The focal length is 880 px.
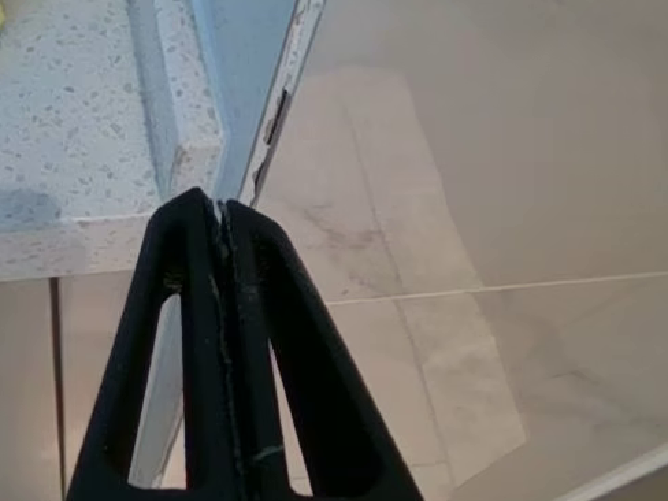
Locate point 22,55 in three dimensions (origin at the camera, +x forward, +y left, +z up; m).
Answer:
(0.306, 0.113, 0.072)

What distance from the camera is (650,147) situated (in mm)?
254

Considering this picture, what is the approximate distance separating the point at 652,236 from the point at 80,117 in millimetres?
189

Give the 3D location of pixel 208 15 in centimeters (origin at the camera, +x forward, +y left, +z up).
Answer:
(27.2, 3.9, 7.3)

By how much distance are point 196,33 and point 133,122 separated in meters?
0.04

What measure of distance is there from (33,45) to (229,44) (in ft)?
0.33

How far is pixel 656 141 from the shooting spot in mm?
252

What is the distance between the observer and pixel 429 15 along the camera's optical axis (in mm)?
195

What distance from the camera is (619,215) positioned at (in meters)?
0.28

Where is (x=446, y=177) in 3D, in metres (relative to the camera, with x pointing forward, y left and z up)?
(0.252, -0.029, 0.020)

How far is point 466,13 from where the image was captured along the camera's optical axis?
196 mm

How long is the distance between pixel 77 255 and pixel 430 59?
0.14 metres

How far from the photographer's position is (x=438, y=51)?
0.674ft

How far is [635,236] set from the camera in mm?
299

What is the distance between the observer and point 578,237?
294mm

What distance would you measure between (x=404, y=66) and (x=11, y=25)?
0.573 ft

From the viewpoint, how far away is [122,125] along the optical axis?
301 mm
